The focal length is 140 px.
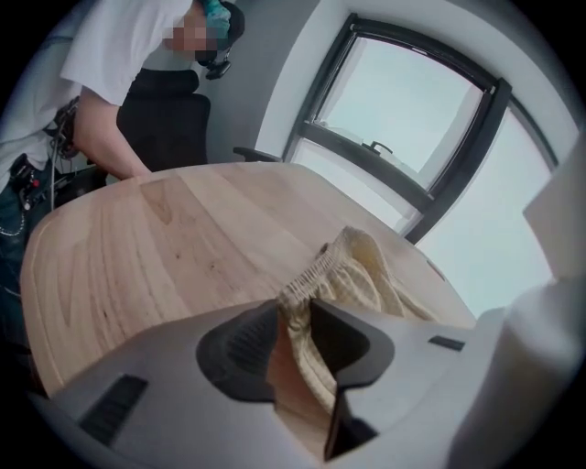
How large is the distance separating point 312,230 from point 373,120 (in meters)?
0.827

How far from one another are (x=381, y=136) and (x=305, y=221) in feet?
2.545

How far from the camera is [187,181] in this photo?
19.6cm

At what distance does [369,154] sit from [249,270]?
2.638 ft

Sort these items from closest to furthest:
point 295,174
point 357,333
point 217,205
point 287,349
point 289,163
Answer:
1. point 357,333
2. point 287,349
3. point 217,205
4. point 295,174
5. point 289,163

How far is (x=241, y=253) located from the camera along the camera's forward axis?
144 mm

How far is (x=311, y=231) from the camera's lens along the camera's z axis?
0.226 metres

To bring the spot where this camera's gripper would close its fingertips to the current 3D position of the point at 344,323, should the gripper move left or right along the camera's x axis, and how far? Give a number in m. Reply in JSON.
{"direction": "right", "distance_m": 0.021}

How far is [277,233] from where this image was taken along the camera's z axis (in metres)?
0.192

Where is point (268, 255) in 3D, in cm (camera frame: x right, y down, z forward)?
(-2.9, 2.5, 15.8)

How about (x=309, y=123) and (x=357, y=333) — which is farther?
(x=309, y=123)

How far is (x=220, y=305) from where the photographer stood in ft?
0.322

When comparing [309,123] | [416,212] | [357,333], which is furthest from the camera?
[309,123]

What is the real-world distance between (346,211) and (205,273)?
1.143 ft

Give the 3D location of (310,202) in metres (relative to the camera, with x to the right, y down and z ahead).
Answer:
(0.039, -0.070, 0.309)

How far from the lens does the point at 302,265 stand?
16.6 centimetres

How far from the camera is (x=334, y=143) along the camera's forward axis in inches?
27.40

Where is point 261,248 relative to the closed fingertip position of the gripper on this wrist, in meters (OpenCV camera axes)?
(-0.046, -0.035, 0.050)

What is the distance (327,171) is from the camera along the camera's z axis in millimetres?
819

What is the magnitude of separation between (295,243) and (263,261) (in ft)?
0.191

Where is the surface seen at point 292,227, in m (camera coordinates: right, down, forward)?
(-0.002, -0.009, 0.213)

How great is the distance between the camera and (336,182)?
814 millimetres

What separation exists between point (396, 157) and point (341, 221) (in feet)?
2.184

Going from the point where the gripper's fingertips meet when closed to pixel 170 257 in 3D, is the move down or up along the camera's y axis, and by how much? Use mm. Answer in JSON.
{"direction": "up", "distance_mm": 30}

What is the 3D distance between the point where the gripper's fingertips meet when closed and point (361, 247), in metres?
0.087

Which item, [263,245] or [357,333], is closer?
[357,333]

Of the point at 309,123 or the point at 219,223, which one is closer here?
the point at 219,223
